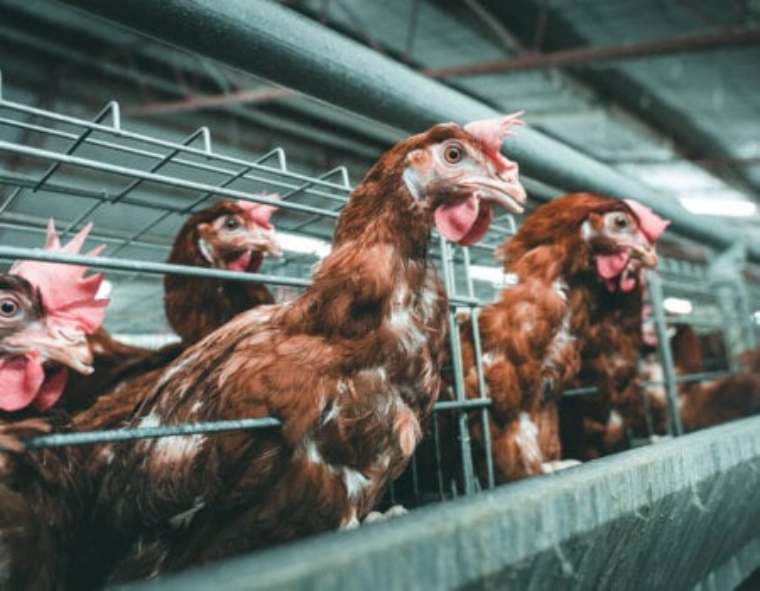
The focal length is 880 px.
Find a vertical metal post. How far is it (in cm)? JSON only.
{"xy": [458, 368], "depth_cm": 61.9}
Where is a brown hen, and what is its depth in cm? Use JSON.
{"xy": [313, 372], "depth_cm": 50.0}
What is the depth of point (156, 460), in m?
0.517
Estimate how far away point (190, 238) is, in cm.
79.5
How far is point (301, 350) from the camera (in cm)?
51.0
